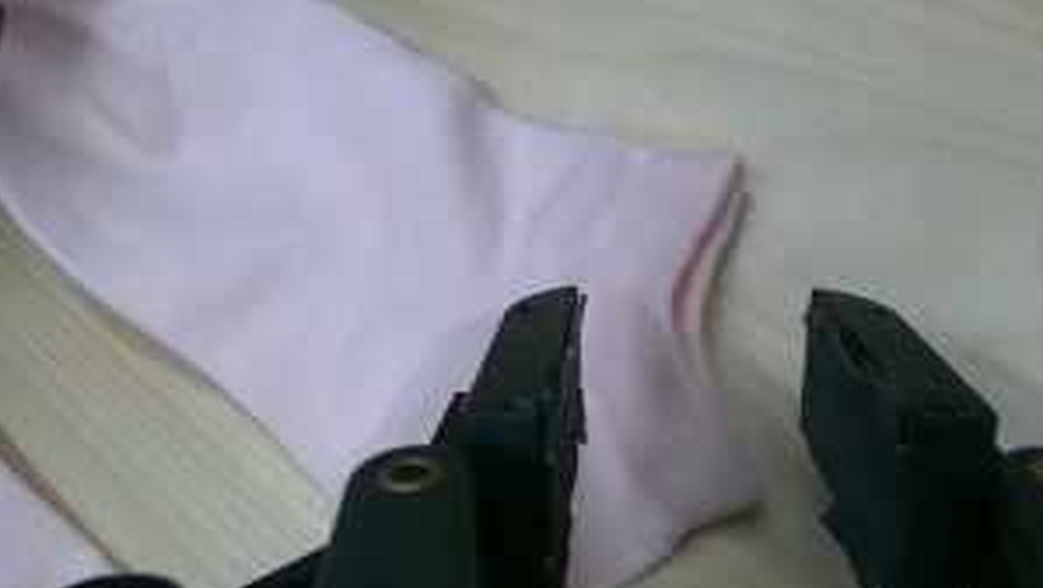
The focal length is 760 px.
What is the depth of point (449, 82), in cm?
15.4
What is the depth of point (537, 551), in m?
0.072
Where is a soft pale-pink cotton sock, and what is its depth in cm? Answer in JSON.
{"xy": [271, 180], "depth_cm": 15.8}
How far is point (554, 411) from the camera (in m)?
0.075
